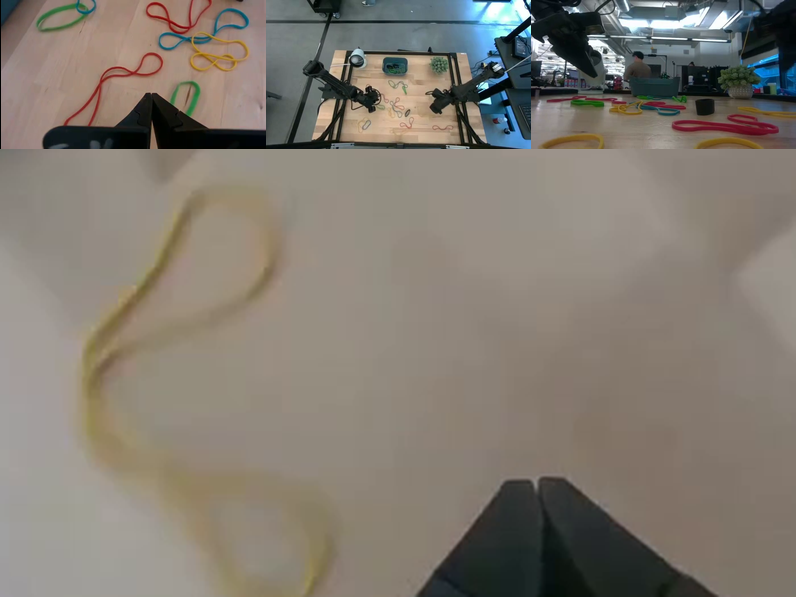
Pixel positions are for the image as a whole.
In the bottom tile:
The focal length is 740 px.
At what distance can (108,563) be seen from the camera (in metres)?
0.210

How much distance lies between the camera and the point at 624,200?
17.1cm

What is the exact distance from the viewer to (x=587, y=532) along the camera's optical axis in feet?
0.262

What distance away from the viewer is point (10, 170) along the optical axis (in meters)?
0.211

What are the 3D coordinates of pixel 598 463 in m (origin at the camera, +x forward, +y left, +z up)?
(0.176, -0.049, -0.022)

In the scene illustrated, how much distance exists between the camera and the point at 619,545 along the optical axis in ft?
0.248

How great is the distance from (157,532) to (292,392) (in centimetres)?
5.5

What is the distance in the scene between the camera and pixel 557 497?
9.1 centimetres

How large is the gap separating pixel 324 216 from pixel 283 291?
0.022m

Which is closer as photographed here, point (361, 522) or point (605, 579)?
point (605, 579)

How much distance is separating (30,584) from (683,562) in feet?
0.587

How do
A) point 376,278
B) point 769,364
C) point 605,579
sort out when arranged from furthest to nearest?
point 376,278
point 769,364
point 605,579

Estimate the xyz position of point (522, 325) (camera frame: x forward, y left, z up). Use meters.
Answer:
(0.178, -0.031, 0.012)

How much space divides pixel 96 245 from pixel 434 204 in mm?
94

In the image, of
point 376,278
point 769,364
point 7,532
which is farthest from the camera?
point 7,532

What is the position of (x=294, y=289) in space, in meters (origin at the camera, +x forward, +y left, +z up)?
(0.192, 0.026, 0.022)

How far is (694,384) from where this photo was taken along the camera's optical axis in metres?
0.168

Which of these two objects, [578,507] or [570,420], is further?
[570,420]

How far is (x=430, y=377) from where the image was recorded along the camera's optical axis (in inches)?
7.27

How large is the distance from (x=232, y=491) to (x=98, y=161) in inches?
3.75

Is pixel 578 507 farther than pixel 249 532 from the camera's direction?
No

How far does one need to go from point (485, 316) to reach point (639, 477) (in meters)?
0.054

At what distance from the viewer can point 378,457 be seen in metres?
0.189
